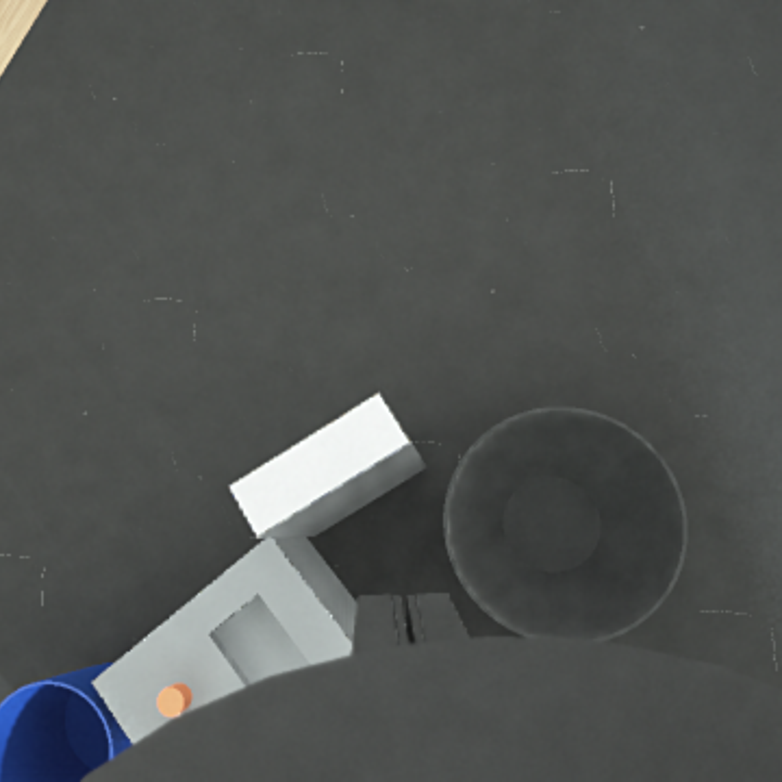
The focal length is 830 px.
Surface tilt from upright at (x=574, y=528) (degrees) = 90
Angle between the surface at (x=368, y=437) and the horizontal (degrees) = 0
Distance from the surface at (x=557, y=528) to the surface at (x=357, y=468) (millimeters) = 146
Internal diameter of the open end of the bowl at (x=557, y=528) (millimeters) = 97
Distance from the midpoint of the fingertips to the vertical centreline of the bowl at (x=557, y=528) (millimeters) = 54
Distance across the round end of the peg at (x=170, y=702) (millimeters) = 11
